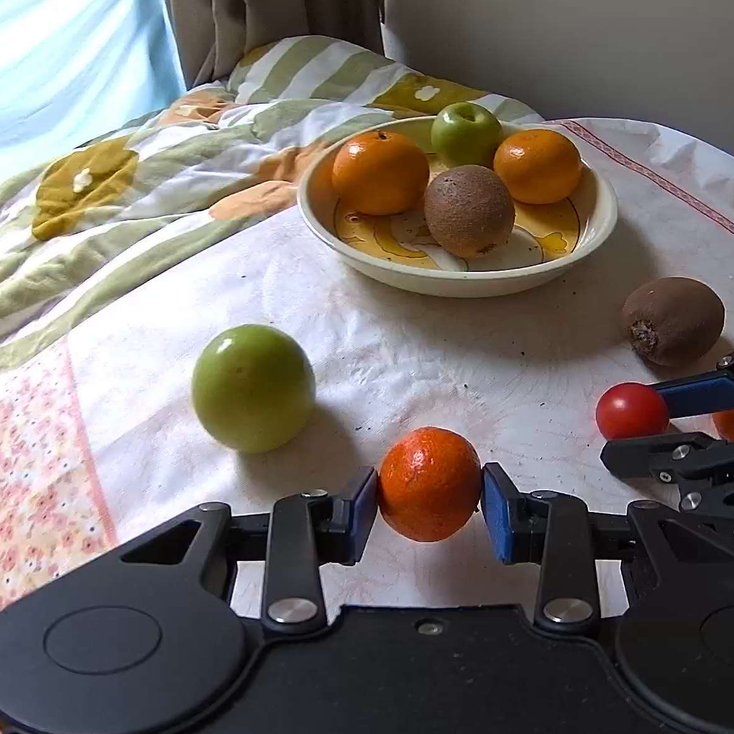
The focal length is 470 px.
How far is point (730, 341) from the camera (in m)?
0.240
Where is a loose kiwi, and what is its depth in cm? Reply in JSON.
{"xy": [672, 320], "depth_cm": 20.6}
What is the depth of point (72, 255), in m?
0.549
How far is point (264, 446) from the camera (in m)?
0.184
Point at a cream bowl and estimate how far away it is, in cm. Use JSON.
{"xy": [456, 287], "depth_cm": 22.4}
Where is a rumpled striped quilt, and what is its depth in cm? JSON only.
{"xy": [94, 206], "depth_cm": 61.1}
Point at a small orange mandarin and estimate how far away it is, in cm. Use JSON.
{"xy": [429, 484], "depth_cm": 13.5}
